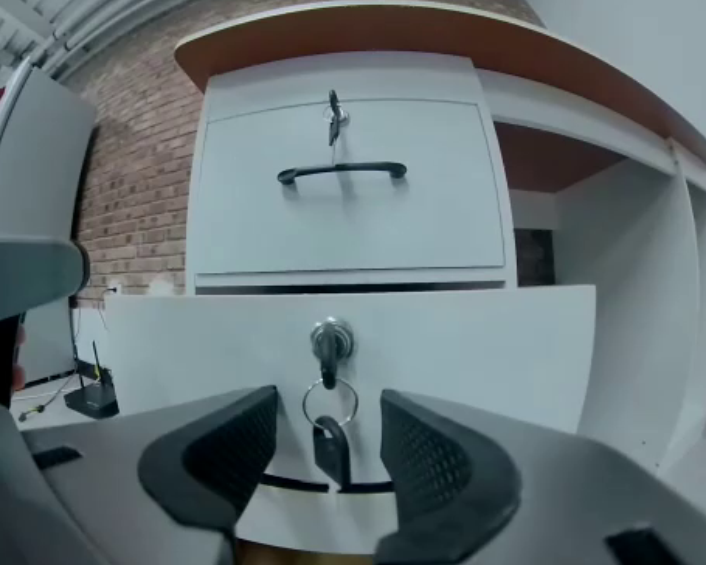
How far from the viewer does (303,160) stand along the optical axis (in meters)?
0.204

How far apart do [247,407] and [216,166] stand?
232 millimetres

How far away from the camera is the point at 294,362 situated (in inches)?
4.41

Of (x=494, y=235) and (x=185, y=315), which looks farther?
(x=494, y=235)

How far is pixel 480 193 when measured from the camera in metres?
0.202

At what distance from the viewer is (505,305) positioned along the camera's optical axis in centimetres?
11.4

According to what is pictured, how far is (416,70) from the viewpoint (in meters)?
0.204

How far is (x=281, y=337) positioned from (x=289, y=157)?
17.6cm

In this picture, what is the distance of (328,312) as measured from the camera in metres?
0.113

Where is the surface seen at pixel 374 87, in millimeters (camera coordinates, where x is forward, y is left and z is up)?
(204, -27, 204)

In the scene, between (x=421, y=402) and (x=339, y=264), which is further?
(x=339, y=264)

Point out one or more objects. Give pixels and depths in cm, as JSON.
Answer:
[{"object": "silver lock", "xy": [329, 339], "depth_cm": 10.8}]

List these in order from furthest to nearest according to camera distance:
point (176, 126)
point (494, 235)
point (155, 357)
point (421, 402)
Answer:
point (176, 126)
point (494, 235)
point (155, 357)
point (421, 402)

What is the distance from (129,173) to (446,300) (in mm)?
1370

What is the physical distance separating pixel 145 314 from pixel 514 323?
0.699 ft

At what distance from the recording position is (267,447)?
0.316 feet

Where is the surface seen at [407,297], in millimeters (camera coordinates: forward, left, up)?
(113, -26, -7)

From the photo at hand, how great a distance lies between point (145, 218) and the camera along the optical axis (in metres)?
0.760
